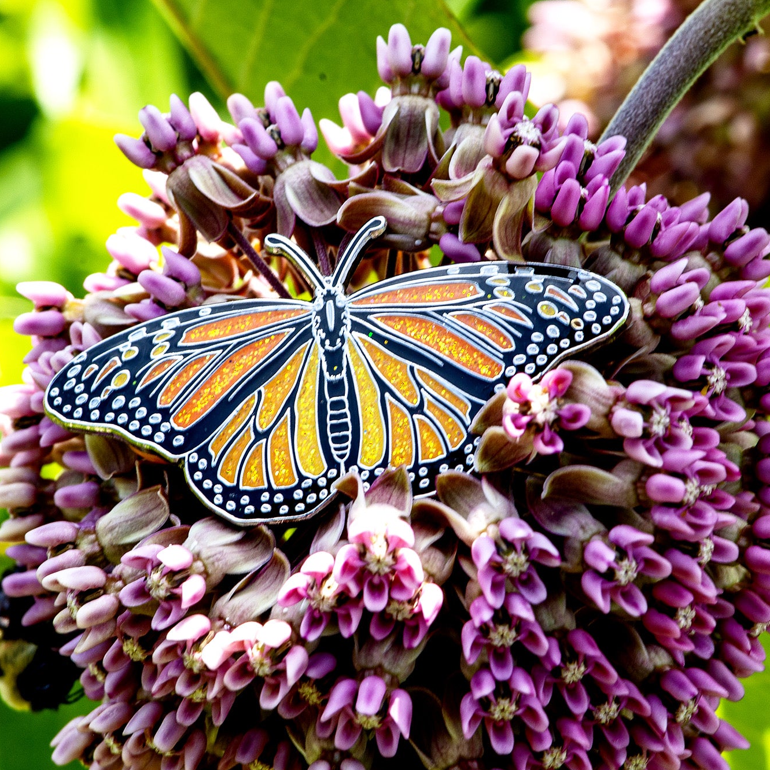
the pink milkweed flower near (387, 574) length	1.1 cm
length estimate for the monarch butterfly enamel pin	4.7 cm
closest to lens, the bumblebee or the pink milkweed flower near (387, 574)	The pink milkweed flower
